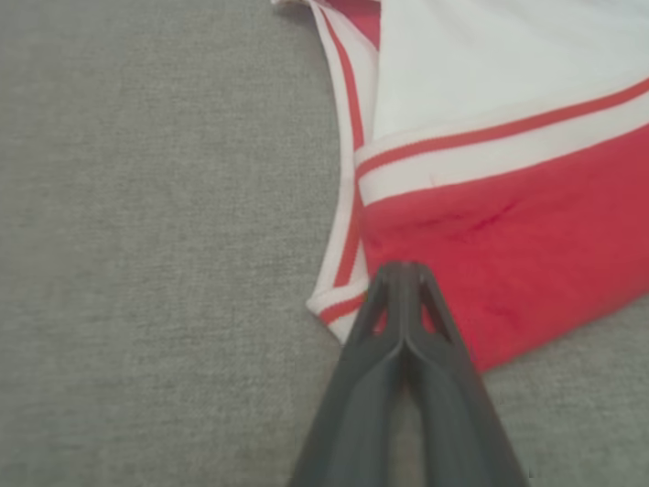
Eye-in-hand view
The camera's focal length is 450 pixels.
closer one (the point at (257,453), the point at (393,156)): The point at (257,453).
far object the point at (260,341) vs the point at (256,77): The point at (256,77).
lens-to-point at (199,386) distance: 10 centimeters.
